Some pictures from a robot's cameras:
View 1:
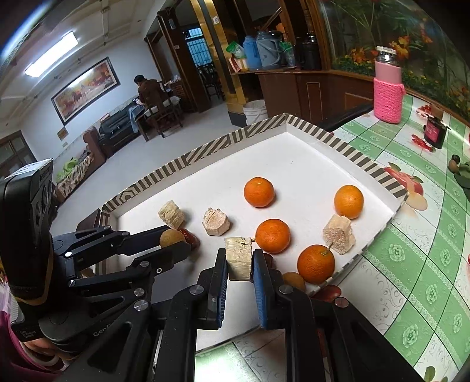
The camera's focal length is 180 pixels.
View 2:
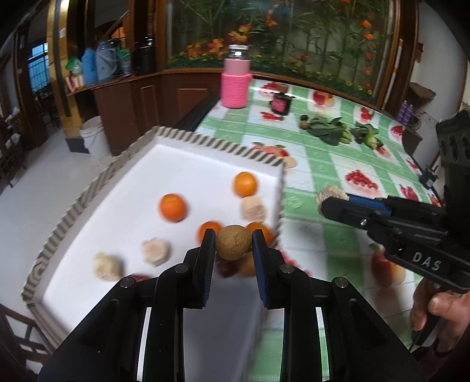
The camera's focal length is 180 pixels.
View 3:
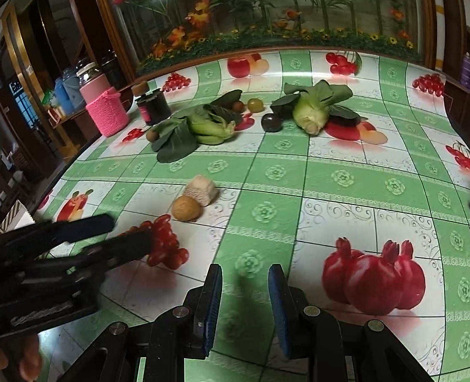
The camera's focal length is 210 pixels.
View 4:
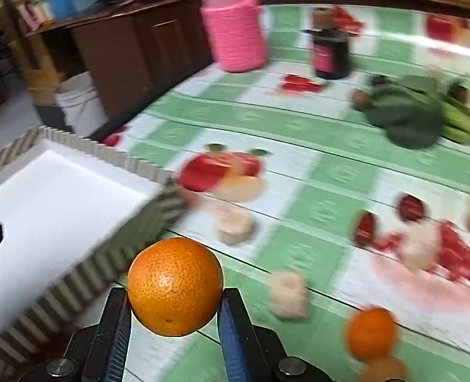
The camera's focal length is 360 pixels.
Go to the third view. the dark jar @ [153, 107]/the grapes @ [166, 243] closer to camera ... grapes
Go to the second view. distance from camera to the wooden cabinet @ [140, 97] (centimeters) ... 111.4
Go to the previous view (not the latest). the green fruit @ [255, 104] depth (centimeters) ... 31.7
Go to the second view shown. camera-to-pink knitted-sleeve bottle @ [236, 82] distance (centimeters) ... 41.7
